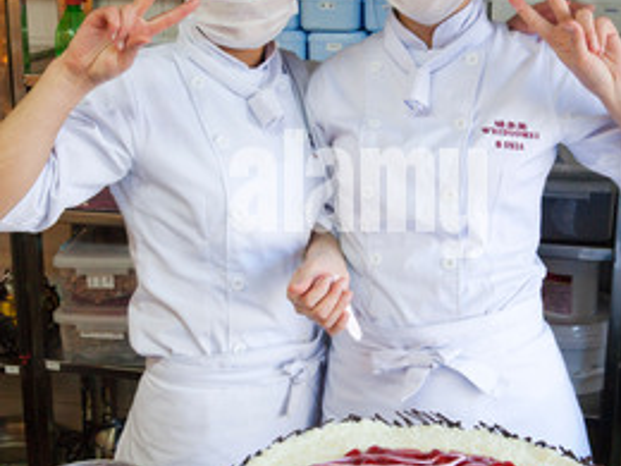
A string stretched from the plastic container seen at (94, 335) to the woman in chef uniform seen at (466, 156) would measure 1.29 m.
